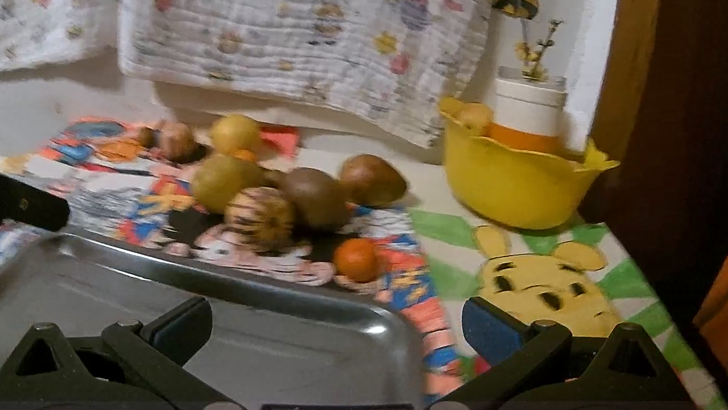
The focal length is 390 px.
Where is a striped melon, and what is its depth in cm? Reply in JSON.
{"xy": [261, 215], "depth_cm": 28.9}
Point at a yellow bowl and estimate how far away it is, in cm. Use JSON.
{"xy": [520, 189], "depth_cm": 34.9}
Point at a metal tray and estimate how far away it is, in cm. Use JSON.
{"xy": [285, 342], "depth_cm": 22.6}
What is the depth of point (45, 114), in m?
0.506
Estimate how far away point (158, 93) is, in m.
0.472
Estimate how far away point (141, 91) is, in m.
0.497
